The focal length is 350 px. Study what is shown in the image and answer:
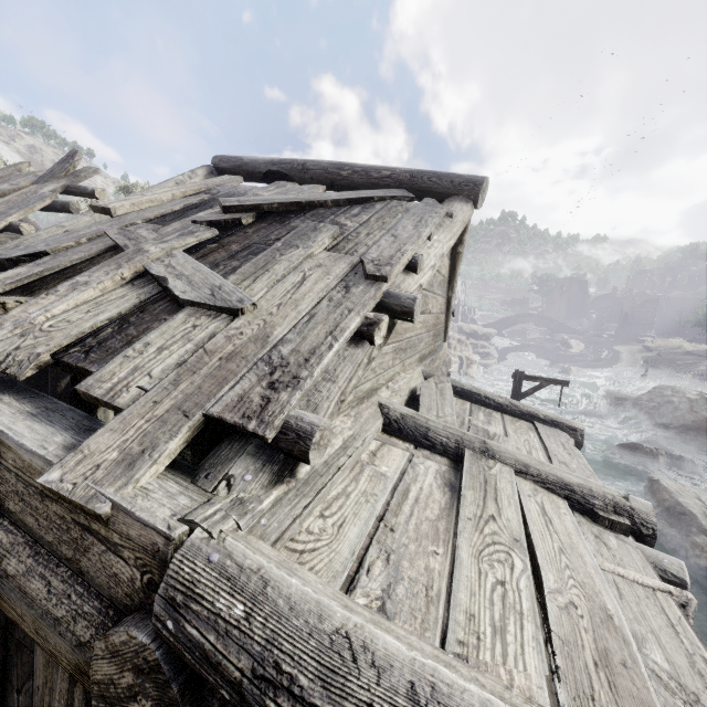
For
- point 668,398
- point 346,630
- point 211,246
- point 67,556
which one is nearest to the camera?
point 346,630

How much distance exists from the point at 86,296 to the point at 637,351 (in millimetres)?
60166

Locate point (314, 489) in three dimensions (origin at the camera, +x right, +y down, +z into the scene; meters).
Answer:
(-0.21, 0.73, 1.88)

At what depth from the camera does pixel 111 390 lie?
1.90 m

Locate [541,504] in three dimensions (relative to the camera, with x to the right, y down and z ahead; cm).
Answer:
(136, 109, 256)

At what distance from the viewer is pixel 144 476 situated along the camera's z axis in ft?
5.05

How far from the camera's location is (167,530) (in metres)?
1.31

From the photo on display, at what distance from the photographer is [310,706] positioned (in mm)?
1040

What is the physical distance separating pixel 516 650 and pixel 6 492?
2.42 meters

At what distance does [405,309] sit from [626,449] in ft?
66.4

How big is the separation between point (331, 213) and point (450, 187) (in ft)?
6.08

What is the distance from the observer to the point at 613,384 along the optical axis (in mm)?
32000

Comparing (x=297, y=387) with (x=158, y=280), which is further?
(x=158, y=280)

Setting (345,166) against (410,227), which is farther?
(345,166)

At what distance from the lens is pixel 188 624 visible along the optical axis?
45.7 inches

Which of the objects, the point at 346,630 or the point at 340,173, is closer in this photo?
the point at 346,630

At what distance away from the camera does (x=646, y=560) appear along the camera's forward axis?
2.37 m

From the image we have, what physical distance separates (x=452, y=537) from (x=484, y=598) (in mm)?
397

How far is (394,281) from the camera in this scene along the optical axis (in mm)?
3146

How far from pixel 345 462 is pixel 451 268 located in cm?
474

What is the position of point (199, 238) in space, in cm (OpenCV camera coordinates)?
(-151, -113, 347)

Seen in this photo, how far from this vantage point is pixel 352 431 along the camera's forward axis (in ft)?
8.49

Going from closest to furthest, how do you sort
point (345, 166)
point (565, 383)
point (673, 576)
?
point (673, 576), point (345, 166), point (565, 383)
